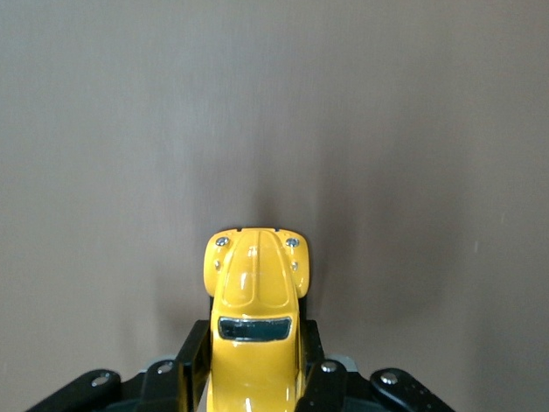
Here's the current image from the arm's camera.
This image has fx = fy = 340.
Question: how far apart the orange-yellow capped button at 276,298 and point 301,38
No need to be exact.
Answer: I can't tell, because I don't see any orange-yellow capped button.

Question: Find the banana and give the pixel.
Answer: I can't spot any banana.

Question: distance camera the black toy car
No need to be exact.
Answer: I can't answer that: there isn't a black toy car in the photo.

